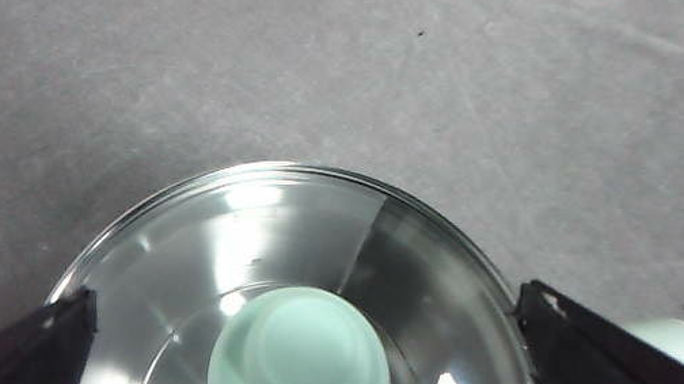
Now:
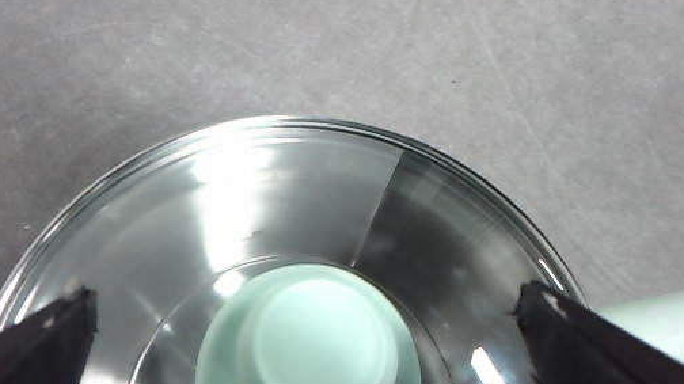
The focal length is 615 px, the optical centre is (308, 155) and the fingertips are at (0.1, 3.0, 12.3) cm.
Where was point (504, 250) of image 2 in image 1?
[469, 286]
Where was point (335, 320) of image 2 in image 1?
[324, 329]
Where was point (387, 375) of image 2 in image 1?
[364, 374]
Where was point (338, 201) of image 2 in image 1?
[329, 236]
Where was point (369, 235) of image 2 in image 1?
[355, 266]
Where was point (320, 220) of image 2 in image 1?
[313, 251]
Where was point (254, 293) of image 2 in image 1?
[256, 308]
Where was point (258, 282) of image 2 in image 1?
[259, 300]
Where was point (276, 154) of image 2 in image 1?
[277, 193]
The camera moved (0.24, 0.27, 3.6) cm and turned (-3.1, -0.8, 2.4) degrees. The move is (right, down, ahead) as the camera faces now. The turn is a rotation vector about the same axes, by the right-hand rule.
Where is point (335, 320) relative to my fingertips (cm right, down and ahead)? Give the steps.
Same point in image 1: (324, 329)
Lens distortion: small
With the camera's turn undone = (324, 329) rotated by (3.1, 0.8, -2.4) degrees = (339, 293)
Shift in y = 293 - 320 = -27 px
Pixels from centre = 293 - 155 = 138 px
Depth = (focal length * move down - pixels from centre * move ahead) / shift = (615 * 0.27 - 138 * 3.6) / (-27) = (166.05 - 496.8) / (-27) = -330.75 / (-27) = 12.2 cm
Right of the camera = (x - centre x) * depth / focal length = (335 - 308) * 12.2 / 615 = 0.5 cm
Down from the camera = (y - centre y) * depth / focal length = (320 - 155) * 12.2 / 615 = 3.3 cm
Offset = (right, down, depth) - fingertips = (0.5, 3.3, 12.2) - (0.1, 3.0, 12.3) = (0.4, 0.3, -0.1) cm
Would closing now pinch that exact spot? yes
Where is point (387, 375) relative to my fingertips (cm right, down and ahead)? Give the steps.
Same point in image 1: (364, 374)
Lens distortion: small
With the camera's turn undone = (364, 374) rotated by (3.1, 0.8, -2.4) degrees = (380, 335)
Shift in y = 335 - 375 = -40 px
Pixels from centre = 335 - 155 = 180 px
Depth = (focal length * move down - pixels from centre * move ahead) / shift = (615 * 0.27 - 180 * 3.6) / (-40) = (166.05 - 648) / (-40) = -481.95 / (-40) = 12.0 cm
Right of the camera = (x - centre x) * depth / focal length = (387 - 308) * 12.0 / 615 = 1.5 cm
Down from the camera = (y - centre y) * depth / focal length = (375 - 155) * 12.0 / 615 = 4.3 cm
Offset = (right, down, depth) - fingertips = (1.5, 4.3, 12.0) - (0.1, 3.0, 12.3) = (1.4, 1.3, -0.3) cm
Would closing now pinch that exact spot? maybe
